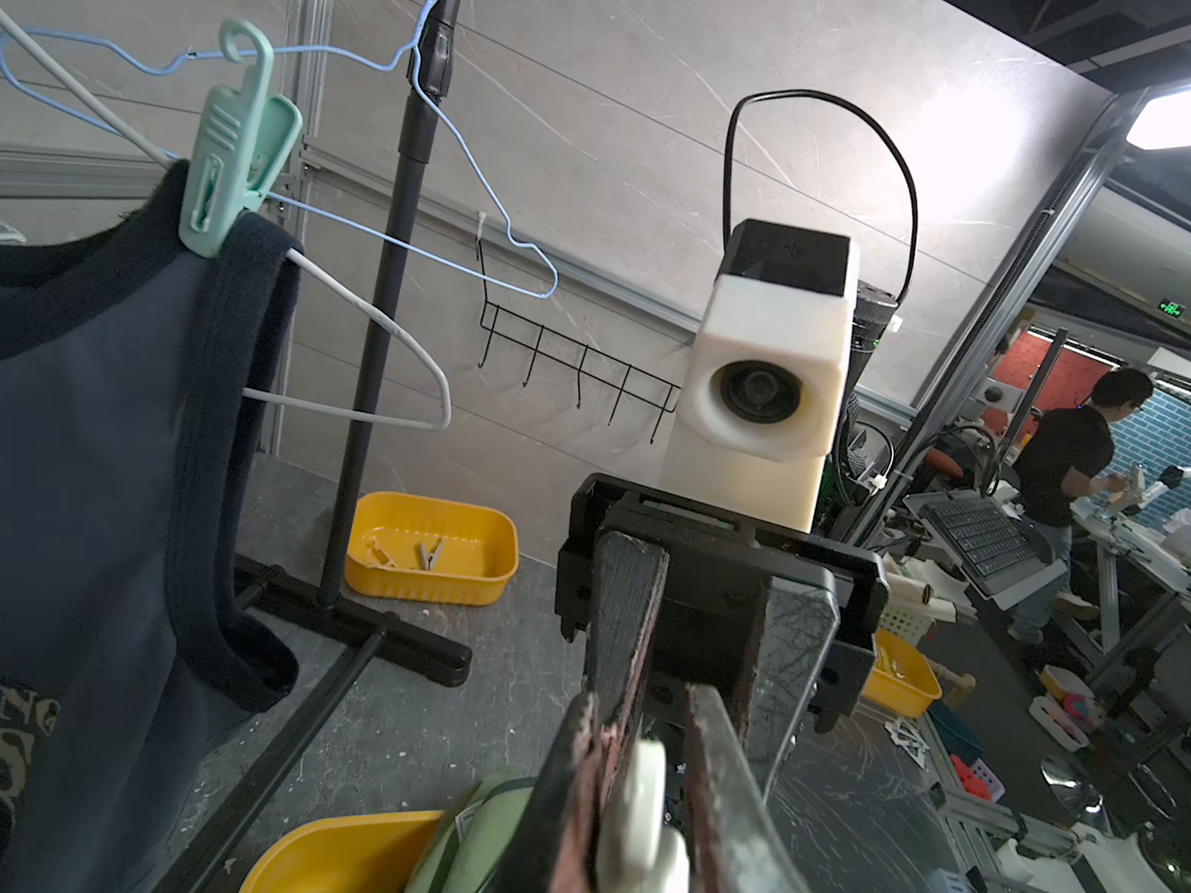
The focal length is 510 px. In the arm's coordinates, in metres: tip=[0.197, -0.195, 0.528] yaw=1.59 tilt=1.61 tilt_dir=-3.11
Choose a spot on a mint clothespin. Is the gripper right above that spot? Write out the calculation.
Mint clothespin: pixel (247, 125)
Going straight down, the gripper lands: below the image
Error right in the image: about -0.156 m
Error up in the image: about 0.122 m
Image right, in the arm's axes = (cos(yaw), sin(yaw)) = (cos(1.59), sin(1.59)) = (-0.019, 1.000)
Image up, in the arm's axes = (-sin(yaw), cos(yaw)) = (-1.000, -0.019)
Move = error right * image right + error up * image up = -0.156 * (-0.019, 1.000) + 0.122 * (-1.000, -0.019) = (-0.119, -0.158) m
Goal = tip + move = (0.197, -0.195) + (-0.119, -0.158) = (0.078, -0.353) m
Distance to move = sqrt((-0.119)^2 + (-0.158)^2) = 0.198 m
Lined up (within 0.02 m)? 0.198 >= 0.02, so no
